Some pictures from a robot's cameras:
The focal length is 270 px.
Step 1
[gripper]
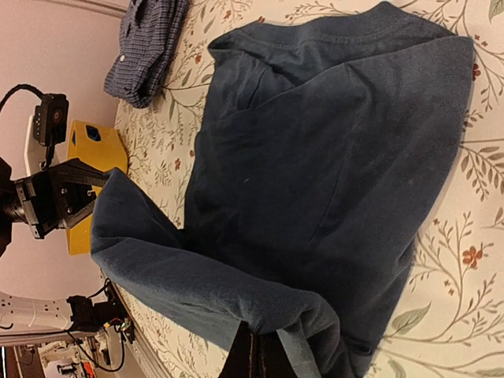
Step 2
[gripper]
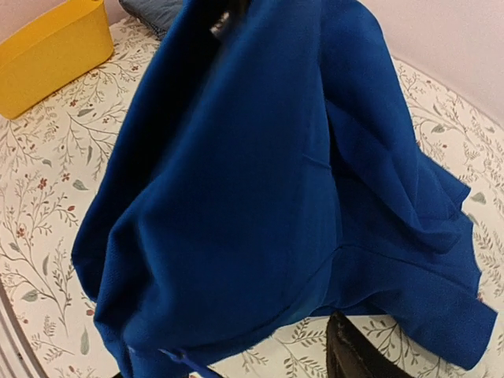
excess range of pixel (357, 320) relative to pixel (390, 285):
1.1 in
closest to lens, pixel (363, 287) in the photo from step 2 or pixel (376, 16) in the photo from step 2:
pixel (363, 287) in the photo from step 2
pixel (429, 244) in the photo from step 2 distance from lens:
7.3 in
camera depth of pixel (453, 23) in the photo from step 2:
11.9 in
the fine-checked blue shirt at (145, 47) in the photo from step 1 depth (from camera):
15.7 in
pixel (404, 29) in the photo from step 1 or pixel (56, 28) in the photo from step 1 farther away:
pixel (56, 28) in the photo from step 1
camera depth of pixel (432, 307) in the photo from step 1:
5.3 in
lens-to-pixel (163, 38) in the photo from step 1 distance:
14.2 in
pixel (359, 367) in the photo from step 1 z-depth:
6.3 in
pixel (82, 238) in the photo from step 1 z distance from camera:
20.3 in
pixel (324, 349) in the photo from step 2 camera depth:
8.1 in
